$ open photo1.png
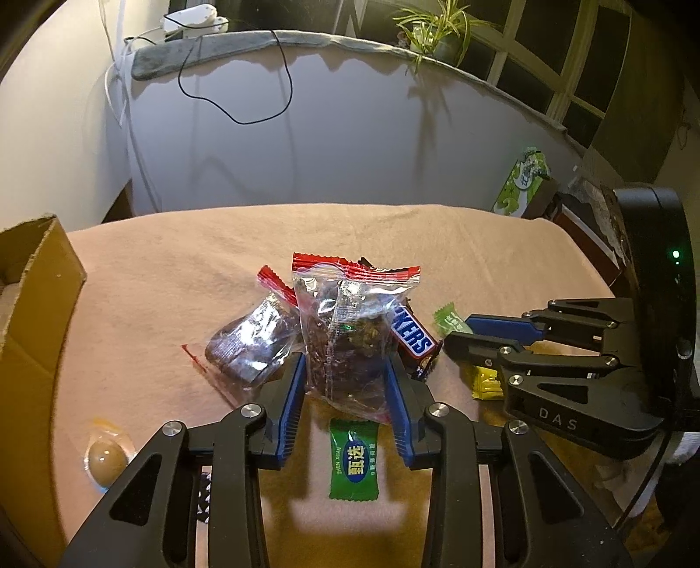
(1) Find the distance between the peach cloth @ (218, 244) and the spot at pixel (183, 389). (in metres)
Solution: ~0.117 meters
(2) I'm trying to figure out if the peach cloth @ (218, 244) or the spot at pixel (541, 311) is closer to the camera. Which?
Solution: The spot at pixel (541, 311)
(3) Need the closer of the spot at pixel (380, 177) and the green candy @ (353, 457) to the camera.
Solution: The green candy @ (353, 457)
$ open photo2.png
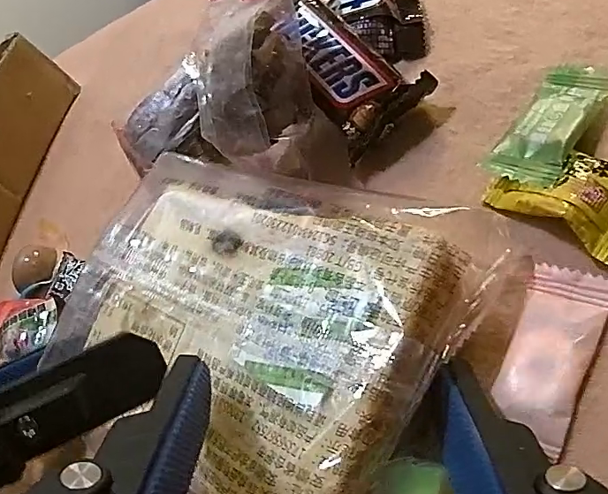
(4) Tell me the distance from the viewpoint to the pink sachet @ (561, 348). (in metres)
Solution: ~0.116 meters
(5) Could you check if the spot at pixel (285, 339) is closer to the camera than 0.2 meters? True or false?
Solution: True
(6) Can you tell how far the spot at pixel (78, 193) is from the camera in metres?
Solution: ~0.281 meters
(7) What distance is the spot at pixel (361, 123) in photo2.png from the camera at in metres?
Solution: ~0.168 meters
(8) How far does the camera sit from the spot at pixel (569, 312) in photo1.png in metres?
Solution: ~0.134 meters
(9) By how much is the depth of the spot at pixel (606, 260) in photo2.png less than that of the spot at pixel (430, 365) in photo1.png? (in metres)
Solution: 0.046 meters
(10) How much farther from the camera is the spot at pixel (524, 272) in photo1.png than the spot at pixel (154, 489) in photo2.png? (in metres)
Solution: 0.169 meters
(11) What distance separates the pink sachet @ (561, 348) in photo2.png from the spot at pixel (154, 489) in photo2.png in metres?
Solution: ~0.094 meters
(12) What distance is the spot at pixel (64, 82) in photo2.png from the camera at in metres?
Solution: ~0.347 meters
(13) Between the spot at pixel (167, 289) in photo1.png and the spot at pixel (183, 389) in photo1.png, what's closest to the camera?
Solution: The spot at pixel (183, 389) in photo1.png
